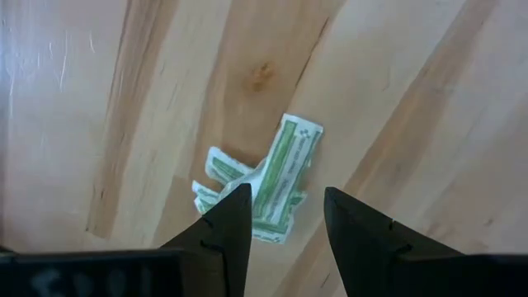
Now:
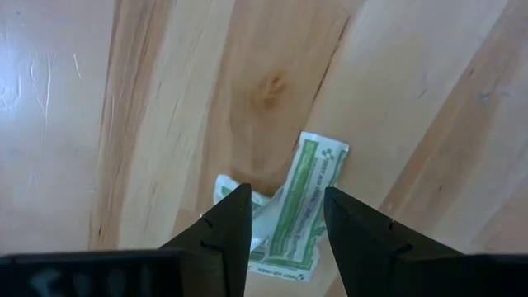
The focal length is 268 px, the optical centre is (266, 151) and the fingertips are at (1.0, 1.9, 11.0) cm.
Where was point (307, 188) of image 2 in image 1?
[286, 161]
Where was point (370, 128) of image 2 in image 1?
[342, 113]
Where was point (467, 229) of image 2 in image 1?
[419, 205]
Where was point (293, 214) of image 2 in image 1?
[272, 182]
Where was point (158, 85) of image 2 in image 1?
[163, 64]
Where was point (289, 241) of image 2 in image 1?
[268, 206]
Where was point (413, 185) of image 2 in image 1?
[376, 165]
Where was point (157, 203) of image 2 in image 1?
[155, 170]
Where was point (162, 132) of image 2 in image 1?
[164, 106]
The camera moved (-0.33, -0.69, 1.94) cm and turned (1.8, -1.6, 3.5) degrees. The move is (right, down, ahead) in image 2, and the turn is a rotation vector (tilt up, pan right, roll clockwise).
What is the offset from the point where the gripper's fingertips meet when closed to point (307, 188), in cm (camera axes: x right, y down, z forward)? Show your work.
Match in image 1: (286, 161)
Lens distortion: small
Without the rotation = (286, 161) rotated by (-1.8, 1.6, -3.5) degrees = (294, 168)
Shift in y = 168 - 188 = -20 px
Pixels from centre = 168 - 151 = 17 px
Depth = (focal length * move down - pixels from centre * move ahead) / shift = (268 * (-0.69) - 17 * 1.94) / (-20) = (-184.92 - 32.98) / (-20) = -217.9 / (-20) = 10.9 cm
Right of the camera = (x - centre x) * depth / focal length = (307 - 266) * 10.9 / 268 = 1.7 cm
Down from the camera = (y - centre y) * depth / focal length = (188 - 151) * 10.9 / 268 = 1.5 cm
Offset = (right, down, depth) - fingertips = (1.7, 1.5, 10.9) - (1.0, 1.9, 11.0) = (0.7, -0.4, -0.1) cm
Between the fingers? yes
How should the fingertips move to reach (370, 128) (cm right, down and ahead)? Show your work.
Match in image 1: (342, 113)
Lens distortion: small
Without the rotation = (342, 113) rotated by (-1.8, 1.6, -3.5) degrees = (348, 116)
Shift in x = 348 - 370 = -22 px
Pixels from centre = 348 - 266 = 82 px
Depth = (focal length * move right - pixels from centre * move ahead) / shift = (268 * (-0.33) - 82 * 1.94) / (-22) = (-88.44 - 159.08) / (-22) = -247.52 / (-22) = 11.3 cm
Right of the camera = (x - centre x) * depth / focal length = (370 - 266) * 11.3 / 268 = 4.4 cm
Down from the camera = (y - centre y) * depth / focal length = (128 - 151) * 11.3 / 268 = -1.0 cm
Offset = (right, down, depth) - fingertips = (4.4, -1.0, 11.3) - (1.0, 1.9, 11.0) = (3.4, -2.9, 0.3) cm
Between the fingers? no
